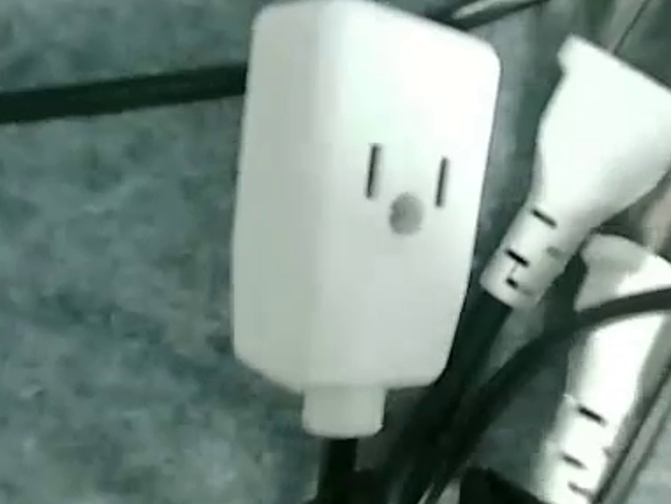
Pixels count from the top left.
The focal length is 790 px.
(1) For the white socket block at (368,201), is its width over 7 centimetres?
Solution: No.
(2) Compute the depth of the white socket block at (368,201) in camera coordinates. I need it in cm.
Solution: About 10 centimetres from the camera.
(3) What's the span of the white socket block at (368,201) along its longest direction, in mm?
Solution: I'd put the white socket block at (368,201) at 58 millimetres.
